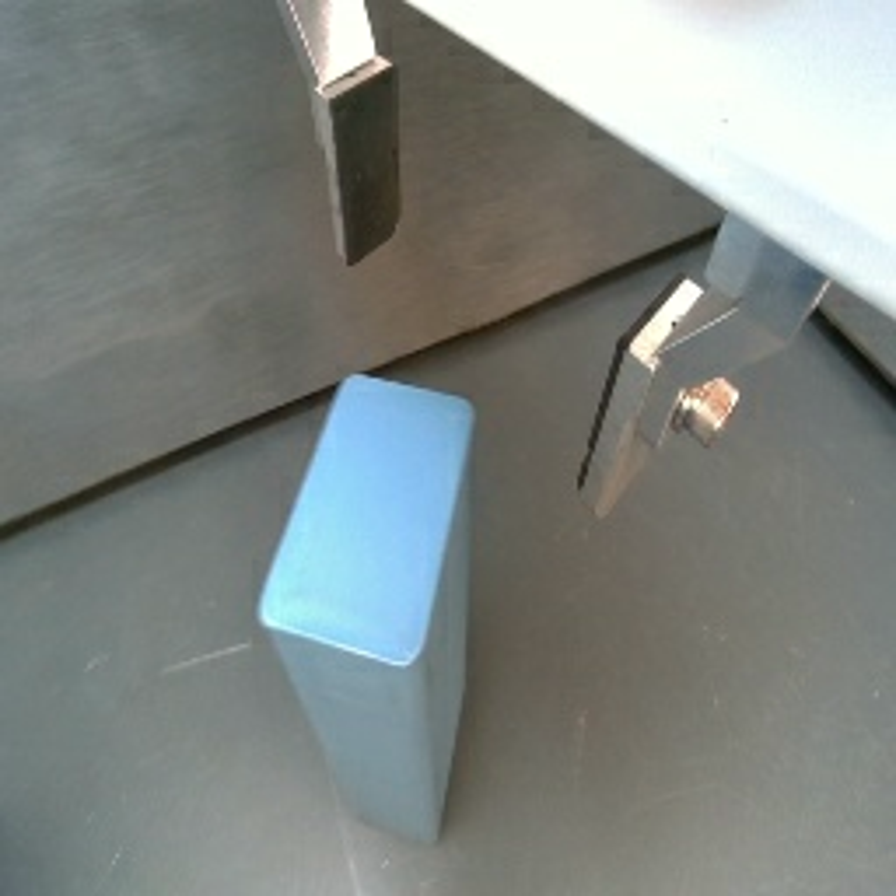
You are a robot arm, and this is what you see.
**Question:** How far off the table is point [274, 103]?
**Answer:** about 7.5 cm

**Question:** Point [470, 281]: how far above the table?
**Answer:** about 1.9 cm

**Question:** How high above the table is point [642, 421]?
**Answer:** about 9.4 cm

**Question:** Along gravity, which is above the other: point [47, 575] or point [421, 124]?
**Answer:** point [421, 124]

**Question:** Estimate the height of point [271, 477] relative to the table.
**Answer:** about 0.0 cm

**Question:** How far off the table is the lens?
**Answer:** about 17.6 cm

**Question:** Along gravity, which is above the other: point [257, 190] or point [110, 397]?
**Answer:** point [257, 190]

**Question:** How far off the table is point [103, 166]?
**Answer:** about 7.2 cm

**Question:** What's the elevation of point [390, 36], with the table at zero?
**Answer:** about 8.3 cm

